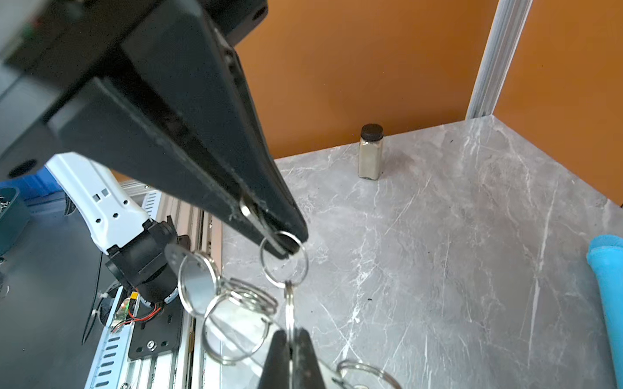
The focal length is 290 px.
(1) What distance separates pixel (497, 311) from the small jar at (371, 151)? (in cm) Round it. Tell me briefly.
Solution: Close to 31 centimeters.
(2) Does pixel (497, 311) appear deeper in the image than pixel (599, 88)? Write 1 for yes and 0 for no.
Solution: 0
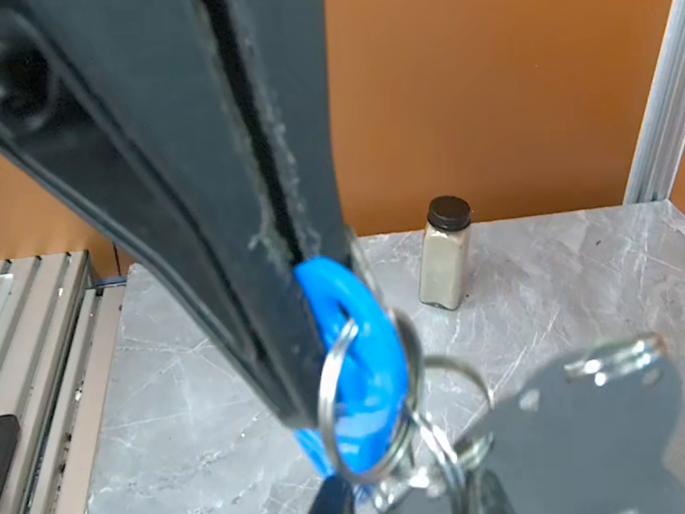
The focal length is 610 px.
(3) What distance separates the blue key tag at (368, 380) from pixel (42, 368)? (in cm) Round it. Tell me briefly.
Solution: Close to 58 centimeters.
(4) Does pixel (207, 285) appear deeper in the image than pixel (661, 140)? Write 1 for yes and 0 for no.
Solution: 0
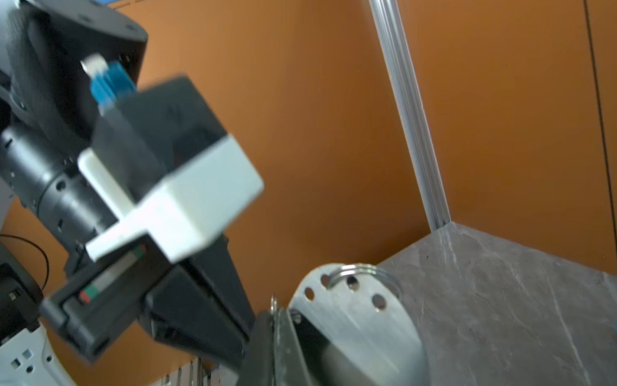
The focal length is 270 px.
(5) What distance separates pixel (73, 304) from pixel (432, 199)? (in cm) Round it. Tell me briefly.
Solution: Close to 84 centimeters.
(6) Does pixel (105, 281) appear deeper in the image than pixel (278, 133)? Write 1 for yes and 0 for no.
Solution: 0
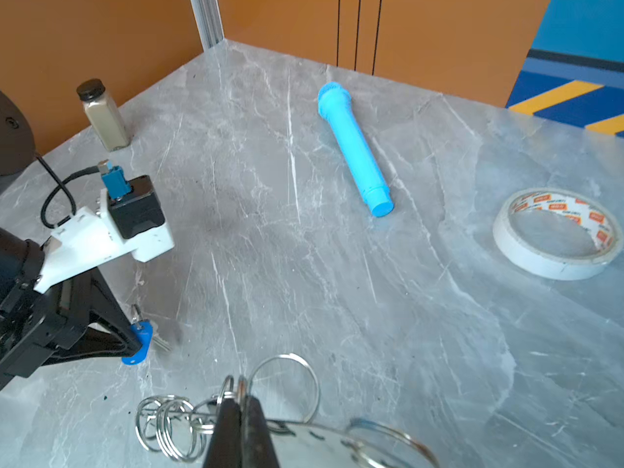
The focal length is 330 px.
(7) What distance separates pixel (156, 463) from the blue tag at (141, 344)? (in cm) Round it. Tell me briefly.
Solution: Close to 10 centimeters.
(8) Does pixel (380, 422) appear deeper in the image than pixel (318, 251)? Write 1 for yes and 0 for no.
Solution: 0
